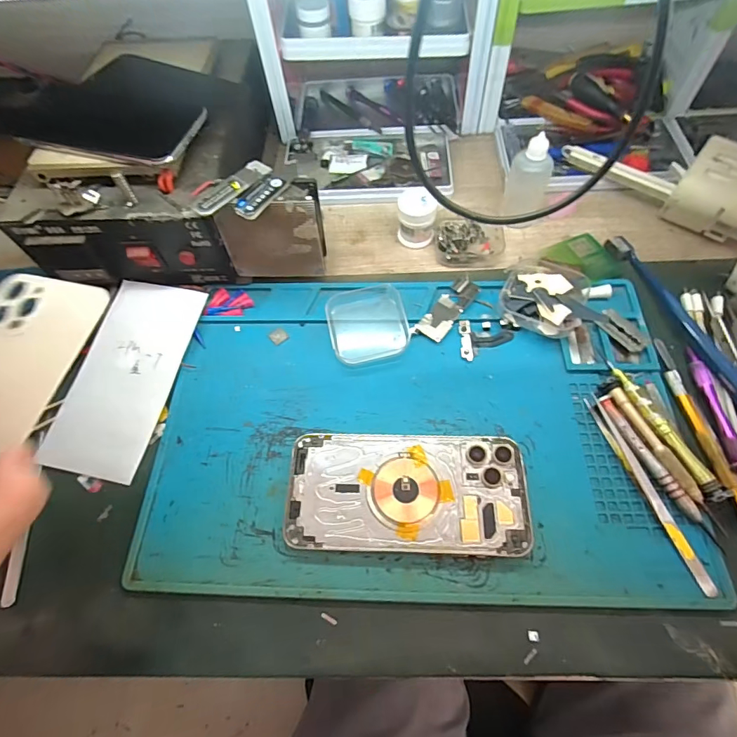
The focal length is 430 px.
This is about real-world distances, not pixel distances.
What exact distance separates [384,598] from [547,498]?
12.7 cm

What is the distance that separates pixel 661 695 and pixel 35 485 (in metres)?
0.55

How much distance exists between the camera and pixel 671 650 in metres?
0.24

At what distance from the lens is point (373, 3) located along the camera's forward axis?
0.39 metres

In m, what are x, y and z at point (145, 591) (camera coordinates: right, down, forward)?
(-0.144, 0.144, 0.275)

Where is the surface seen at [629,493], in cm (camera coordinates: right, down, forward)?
(17.5, 8.4, 28.6)

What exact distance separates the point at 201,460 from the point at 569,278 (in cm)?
31.9

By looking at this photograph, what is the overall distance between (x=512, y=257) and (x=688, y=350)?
0.520 ft

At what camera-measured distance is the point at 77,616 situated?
27.1 centimetres

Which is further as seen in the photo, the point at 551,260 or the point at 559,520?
the point at 551,260

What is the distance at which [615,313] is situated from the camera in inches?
13.80

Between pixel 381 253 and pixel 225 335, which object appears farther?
pixel 381 253

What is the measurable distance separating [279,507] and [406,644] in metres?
0.12

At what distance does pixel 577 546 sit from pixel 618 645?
54mm

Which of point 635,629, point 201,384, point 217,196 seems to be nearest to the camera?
point 635,629

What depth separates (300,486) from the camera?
29.3 cm

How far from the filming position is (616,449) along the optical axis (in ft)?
0.97

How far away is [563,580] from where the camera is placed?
263mm

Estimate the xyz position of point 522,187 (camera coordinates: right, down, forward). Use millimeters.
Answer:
(140, -164, 386)

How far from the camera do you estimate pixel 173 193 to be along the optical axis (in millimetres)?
328

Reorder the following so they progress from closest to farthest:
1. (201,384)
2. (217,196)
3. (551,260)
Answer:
(217,196) < (201,384) < (551,260)

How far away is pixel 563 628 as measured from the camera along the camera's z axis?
9.93 inches
